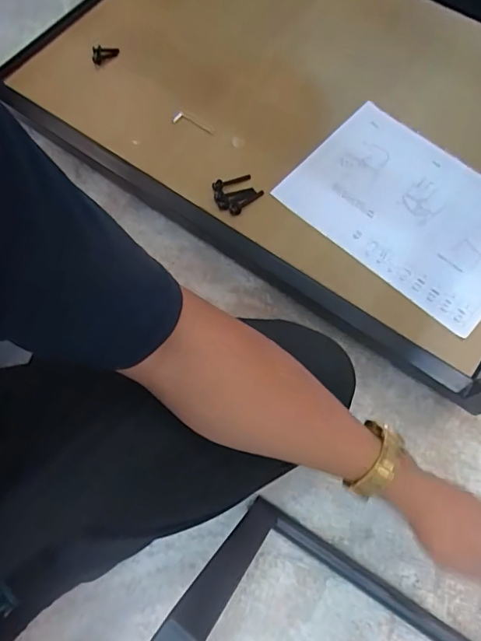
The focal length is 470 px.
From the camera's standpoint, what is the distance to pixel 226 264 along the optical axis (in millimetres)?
642

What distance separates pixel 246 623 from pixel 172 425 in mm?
233

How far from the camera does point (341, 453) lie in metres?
0.381

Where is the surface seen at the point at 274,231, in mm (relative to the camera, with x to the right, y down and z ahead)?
(44, -115, 604)

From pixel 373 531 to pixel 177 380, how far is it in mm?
314

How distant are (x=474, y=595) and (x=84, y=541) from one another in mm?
414

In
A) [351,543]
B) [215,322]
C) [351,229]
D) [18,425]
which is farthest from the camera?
[351,229]

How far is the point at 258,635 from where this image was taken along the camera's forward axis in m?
0.491

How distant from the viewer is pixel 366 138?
2.123 ft

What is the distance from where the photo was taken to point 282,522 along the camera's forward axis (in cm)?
52.5

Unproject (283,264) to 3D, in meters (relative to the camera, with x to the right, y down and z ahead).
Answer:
(0.053, -0.068, 0.574)

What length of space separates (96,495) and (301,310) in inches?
12.98

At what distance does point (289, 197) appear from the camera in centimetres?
62.2

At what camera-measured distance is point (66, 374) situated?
1.474 ft

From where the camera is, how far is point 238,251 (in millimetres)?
596

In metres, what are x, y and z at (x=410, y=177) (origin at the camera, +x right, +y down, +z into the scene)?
(0.228, -0.191, 0.628)

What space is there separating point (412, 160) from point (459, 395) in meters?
0.320

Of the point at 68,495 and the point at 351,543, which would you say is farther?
the point at 351,543

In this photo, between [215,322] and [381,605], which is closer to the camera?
[215,322]

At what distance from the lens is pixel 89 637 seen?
489mm

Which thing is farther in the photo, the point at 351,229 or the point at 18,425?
the point at 351,229

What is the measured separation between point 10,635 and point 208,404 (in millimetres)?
319

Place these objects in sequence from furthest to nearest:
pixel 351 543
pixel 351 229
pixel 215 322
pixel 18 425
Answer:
pixel 351 229 → pixel 351 543 → pixel 18 425 → pixel 215 322
